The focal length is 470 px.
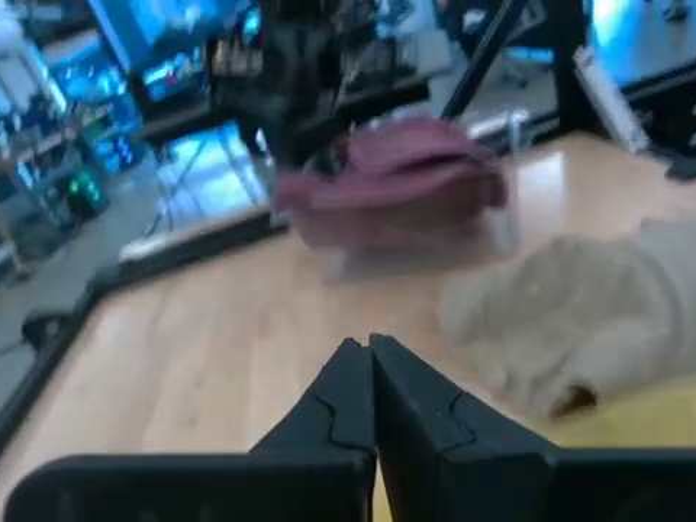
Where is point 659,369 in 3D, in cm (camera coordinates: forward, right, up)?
(26.3, 16.9, -5.9)

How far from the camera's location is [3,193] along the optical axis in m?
4.107

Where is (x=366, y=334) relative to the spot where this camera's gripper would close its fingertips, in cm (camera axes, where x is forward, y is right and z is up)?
(31.3, 1.2, -4.5)

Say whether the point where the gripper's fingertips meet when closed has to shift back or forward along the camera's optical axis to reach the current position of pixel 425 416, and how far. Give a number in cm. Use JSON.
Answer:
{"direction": "back", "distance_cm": 4.3}

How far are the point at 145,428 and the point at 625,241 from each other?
1.351ft

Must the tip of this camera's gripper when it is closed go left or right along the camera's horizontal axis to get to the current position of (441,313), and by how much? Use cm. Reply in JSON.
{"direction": "right", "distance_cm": 6.6}

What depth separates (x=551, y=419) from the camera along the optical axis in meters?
0.293

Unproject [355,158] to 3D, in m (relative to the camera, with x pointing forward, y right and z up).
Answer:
(0.464, 0.007, 0.100)

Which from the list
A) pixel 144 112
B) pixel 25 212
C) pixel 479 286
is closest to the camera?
pixel 479 286

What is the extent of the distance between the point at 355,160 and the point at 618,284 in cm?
25.2

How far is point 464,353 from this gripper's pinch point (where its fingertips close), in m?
0.250

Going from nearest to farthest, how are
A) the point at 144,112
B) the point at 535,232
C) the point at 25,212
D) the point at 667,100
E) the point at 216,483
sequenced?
the point at 216,483 → the point at 535,232 → the point at 667,100 → the point at 144,112 → the point at 25,212

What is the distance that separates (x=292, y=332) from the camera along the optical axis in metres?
0.459

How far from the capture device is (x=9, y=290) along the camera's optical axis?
11.698 feet

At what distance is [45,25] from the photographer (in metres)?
4.567

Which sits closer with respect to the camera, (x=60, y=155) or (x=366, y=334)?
(x=366, y=334)

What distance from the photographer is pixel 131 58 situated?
1.063m

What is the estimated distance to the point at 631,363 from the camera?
0.847ft

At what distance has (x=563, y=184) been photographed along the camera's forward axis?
548 mm

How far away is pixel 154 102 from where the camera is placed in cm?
114.7

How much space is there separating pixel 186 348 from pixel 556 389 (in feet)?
1.178

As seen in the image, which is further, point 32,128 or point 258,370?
point 32,128

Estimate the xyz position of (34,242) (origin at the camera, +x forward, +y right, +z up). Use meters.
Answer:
(4.123, -2.889, 0.168)

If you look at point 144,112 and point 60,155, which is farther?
point 60,155

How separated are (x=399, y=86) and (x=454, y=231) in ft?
2.123

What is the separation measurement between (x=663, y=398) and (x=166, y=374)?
410 millimetres

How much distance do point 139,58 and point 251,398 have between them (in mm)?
1006
